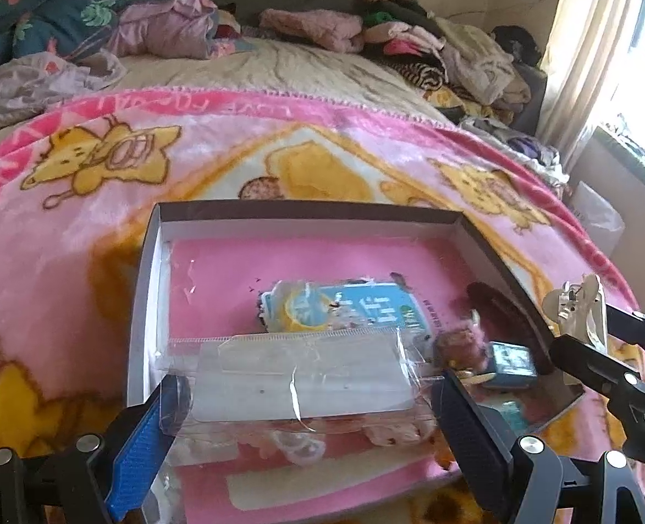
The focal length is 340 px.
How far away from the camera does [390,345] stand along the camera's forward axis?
11.6cm

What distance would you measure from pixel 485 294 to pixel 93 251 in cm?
33.5

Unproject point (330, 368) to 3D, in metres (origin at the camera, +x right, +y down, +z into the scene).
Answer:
(0.003, 0.034, 0.107)

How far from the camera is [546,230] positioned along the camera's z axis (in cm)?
45.9

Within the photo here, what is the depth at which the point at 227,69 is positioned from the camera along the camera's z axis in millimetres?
800

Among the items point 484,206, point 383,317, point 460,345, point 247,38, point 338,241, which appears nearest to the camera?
point 460,345

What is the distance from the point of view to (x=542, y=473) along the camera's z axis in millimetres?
54

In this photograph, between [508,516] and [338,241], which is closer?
[508,516]

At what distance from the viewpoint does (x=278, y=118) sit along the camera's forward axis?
513 millimetres

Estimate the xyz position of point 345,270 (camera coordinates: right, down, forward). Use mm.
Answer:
(19, 7, 282)

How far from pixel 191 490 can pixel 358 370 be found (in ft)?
0.377

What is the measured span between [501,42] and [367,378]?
2.190 metres

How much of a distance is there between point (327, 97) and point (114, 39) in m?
0.780

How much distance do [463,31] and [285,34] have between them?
957mm

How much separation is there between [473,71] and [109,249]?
1.699 metres

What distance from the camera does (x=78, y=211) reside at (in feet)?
0.858

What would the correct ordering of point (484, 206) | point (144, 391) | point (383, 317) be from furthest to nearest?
point (484, 206) → point (383, 317) → point (144, 391)

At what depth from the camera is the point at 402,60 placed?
52.75 inches

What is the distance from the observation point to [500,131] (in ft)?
4.396

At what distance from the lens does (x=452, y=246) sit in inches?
13.78

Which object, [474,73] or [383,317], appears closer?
[383,317]

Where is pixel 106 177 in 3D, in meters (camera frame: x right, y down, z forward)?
(-0.232, -0.096, 0.308)

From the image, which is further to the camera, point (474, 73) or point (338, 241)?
point (474, 73)
